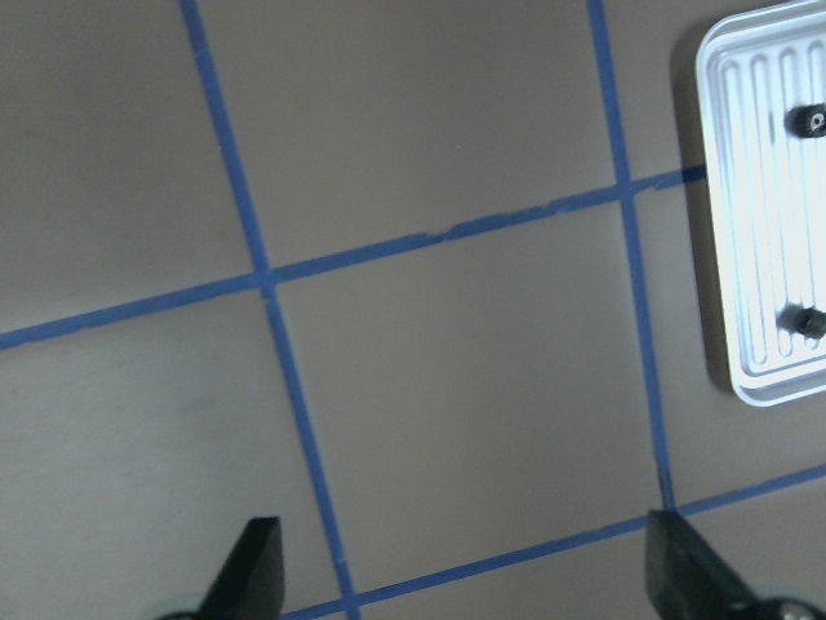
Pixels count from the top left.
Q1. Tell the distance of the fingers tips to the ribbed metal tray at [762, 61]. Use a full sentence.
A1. The separation between the fingertips and the ribbed metal tray measures 14.6 in.

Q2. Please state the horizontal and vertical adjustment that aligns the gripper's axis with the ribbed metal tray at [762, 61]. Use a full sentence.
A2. It's 8.1 in right and 7.5 in up in the gripper's frame.

